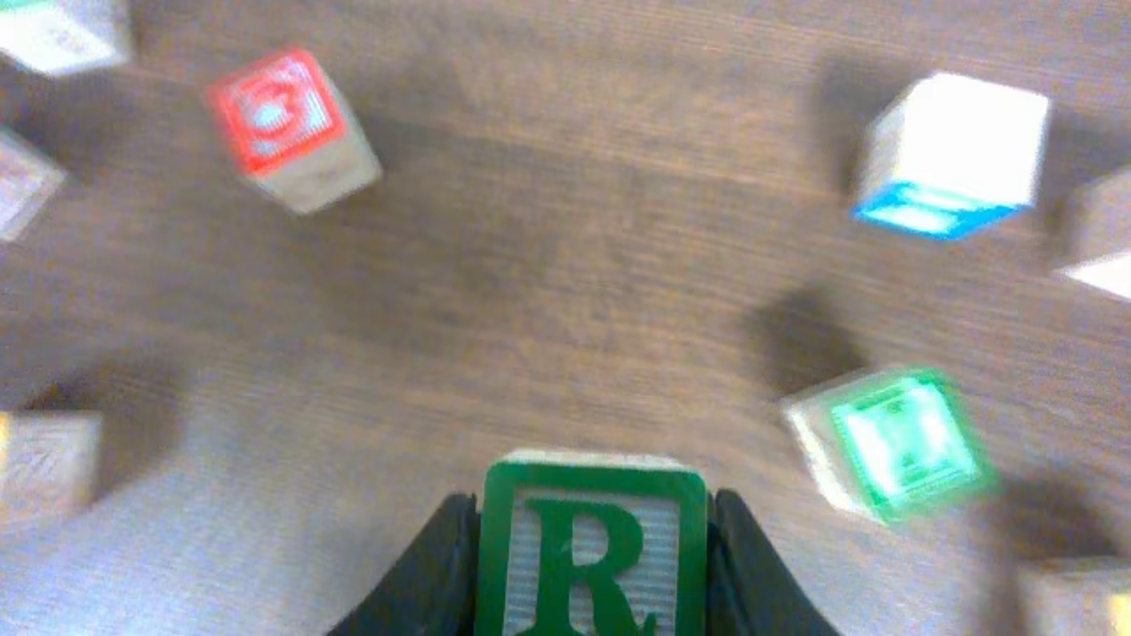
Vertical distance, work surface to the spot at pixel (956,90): 3.1 centimetres
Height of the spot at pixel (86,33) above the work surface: 1.5 centimetres
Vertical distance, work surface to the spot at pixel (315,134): 3.0 centimetres
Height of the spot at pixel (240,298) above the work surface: 0.0 centimetres
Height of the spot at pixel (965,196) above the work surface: 2.9 centimetres
